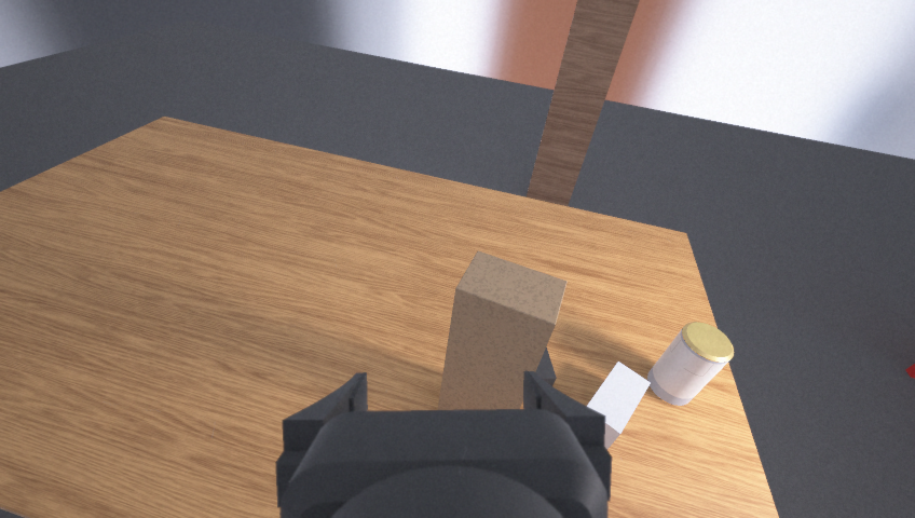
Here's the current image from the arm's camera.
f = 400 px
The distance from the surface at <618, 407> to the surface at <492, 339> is 24.0 cm.
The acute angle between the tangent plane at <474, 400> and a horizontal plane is 90 deg.
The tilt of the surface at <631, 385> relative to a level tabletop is 0 deg.
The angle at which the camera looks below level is 41 deg.
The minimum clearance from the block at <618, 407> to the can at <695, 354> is 3.4 cm.
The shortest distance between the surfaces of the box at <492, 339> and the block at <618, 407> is 8.2 cm.
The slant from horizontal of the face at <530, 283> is 0 deg.
